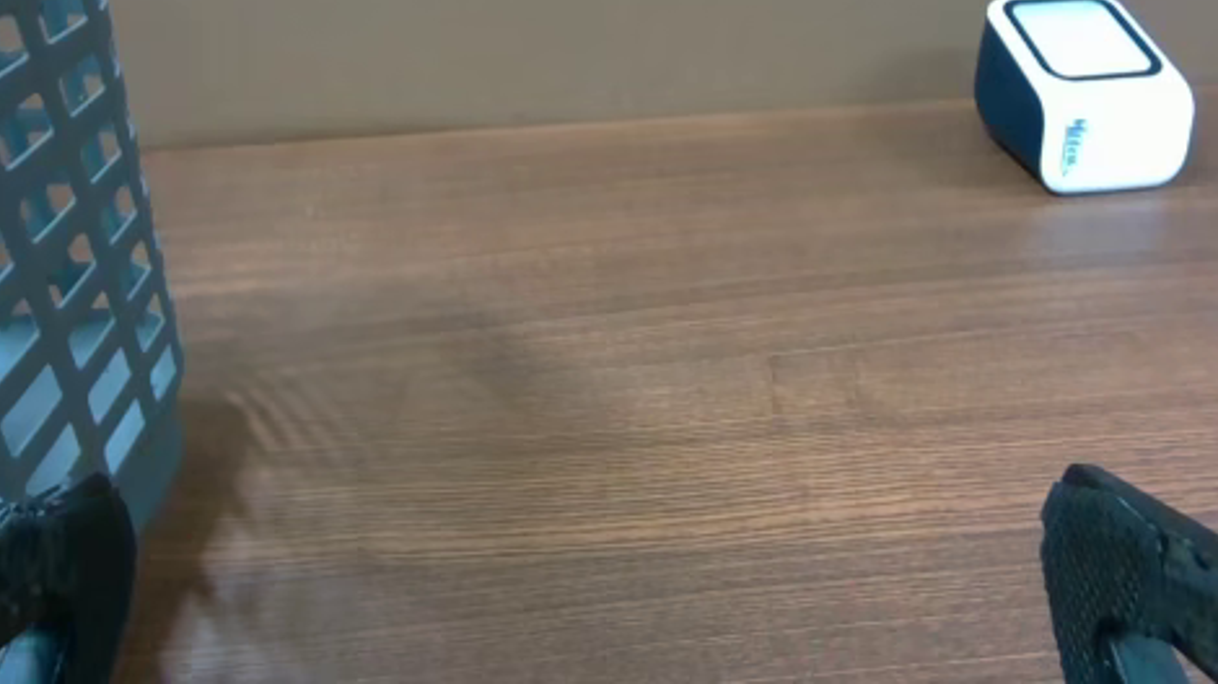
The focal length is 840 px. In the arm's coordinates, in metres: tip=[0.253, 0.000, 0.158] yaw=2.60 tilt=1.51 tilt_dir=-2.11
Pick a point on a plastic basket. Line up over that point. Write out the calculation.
Plastic basket: at (16, 345)
Spot straight below the gripper: below the image
Error right in the image ≈ -0.165 m
Error up in the image ≈ 0.115 m
Image right, in the arm's axes = (cos(yaw), sin(yaw)) = (cos(2.60), sin(2.60)) = (-0.857, 0.516)
Image up, in the arm's axes = (-sin(yaw), cos(yaw)) = (-0.516, -0.857)
Move = error right · image right + error up · image up = -0.165 · (-0.857, 0.516) + 0.115 · (-0.516, -0.857) = (0.082, -0.184) m
Goal = tip + move = (0.253, 0.000) + (0.082, -0.184) = (0.335, -0.184) m
Length of the move = √(0.082² + (-0.184)²) = 0.201 m
Lined up before the move (within 0.02 m)? 0.201 ≥ 0.02, so no
